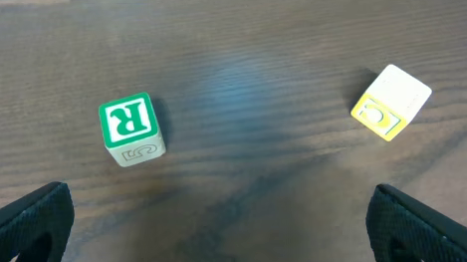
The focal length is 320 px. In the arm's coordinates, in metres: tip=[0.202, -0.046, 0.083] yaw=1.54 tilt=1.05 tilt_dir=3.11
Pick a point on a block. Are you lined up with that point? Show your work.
Block: pixel (395, 97)
Going straight down, the gripper lands at: (215, 248)
Offset right in the image ≈ 0.106 m
Offset up in the image ≈ 0.077 m
Image right, in the arm's axes = (cos(yaw), sin(yaw)) = (cos(1.54), sin(1.54)) = (0.031, 1.000)
Image up, in the arm's axes = (-sin(yaw), cos(yaw)) = (-1.000, 0.031)
Move = offset right × image right + offset up × image up = 0.106 × (0.031, 1.000) + 0.077 × (-1.000, 0.031) = (-0.074, 0.108) m
Goal = tip + move = (0.202, -0.046) + (-0.074, 0.108) = (0.128, 0.062) m
Distance to move = √((-0.074)² + 0.108²) = 0.131 m
Lined up (within 0.02 m)? 0.131 ≥ 0.02, so no
